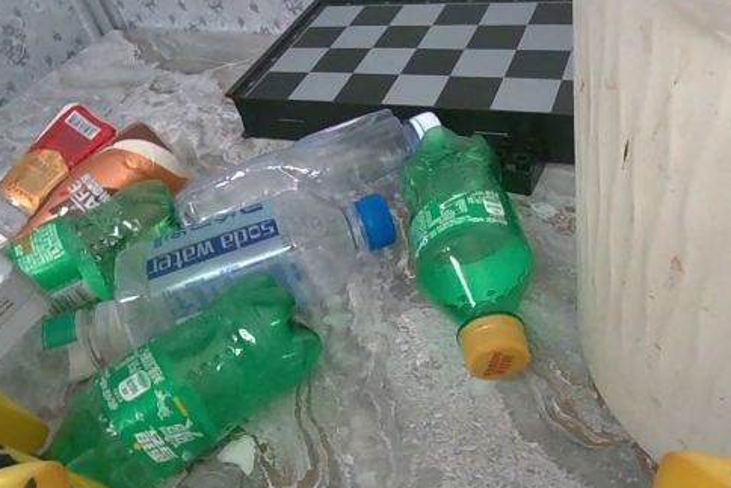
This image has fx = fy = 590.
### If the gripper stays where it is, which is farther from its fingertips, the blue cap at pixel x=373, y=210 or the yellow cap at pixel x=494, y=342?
blue cap

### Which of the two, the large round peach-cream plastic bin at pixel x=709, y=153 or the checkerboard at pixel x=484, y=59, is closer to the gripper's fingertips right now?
large round peach-cream plastic bin

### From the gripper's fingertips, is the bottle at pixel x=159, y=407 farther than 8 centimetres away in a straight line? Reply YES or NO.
YES

